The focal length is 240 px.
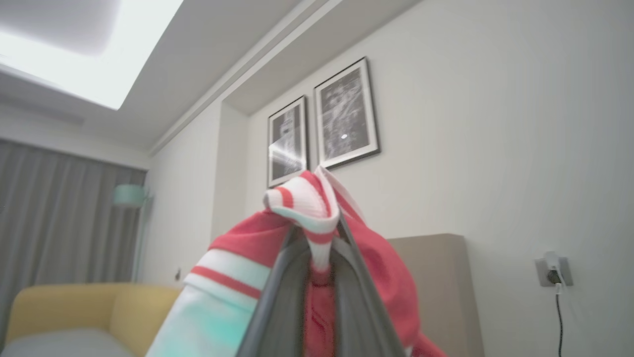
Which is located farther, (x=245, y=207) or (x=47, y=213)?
(x=47, y=213)

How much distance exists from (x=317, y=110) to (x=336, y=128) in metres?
0.232

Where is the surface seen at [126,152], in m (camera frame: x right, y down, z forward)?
(-2.380, -0.454, 2.955)

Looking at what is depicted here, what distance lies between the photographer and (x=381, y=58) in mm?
1352

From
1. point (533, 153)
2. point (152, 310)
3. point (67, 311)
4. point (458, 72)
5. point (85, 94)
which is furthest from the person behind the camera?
point (85, 94)

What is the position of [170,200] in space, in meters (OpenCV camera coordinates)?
(-1.440, 0.105, 2.346)

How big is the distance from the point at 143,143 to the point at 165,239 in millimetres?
1446

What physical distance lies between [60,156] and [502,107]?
3851 mm

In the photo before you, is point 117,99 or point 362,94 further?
point 117,99

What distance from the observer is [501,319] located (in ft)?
2.579

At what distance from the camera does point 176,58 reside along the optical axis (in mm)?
1849

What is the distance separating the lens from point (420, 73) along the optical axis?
1174 millimetres

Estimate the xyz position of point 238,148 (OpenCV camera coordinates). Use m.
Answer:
(-0.657, -0.337, 2.018)

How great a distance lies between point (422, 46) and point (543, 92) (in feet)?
1.924

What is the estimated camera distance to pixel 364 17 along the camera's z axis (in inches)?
53.32

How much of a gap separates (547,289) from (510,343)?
209 mm

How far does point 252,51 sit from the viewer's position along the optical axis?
1.751 meters

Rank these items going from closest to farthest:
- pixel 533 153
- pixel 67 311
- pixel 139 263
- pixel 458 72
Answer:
1. pixel 533 153
2. pixel 458 72
3. pixel 67 311
4. pixel 139 263

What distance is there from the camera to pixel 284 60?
1616 millimetres

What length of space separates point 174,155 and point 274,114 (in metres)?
1.339

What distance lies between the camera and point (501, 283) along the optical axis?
2.659 ft

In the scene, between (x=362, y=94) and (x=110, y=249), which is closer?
(x=362, y=94)

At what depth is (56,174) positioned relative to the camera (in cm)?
244.3
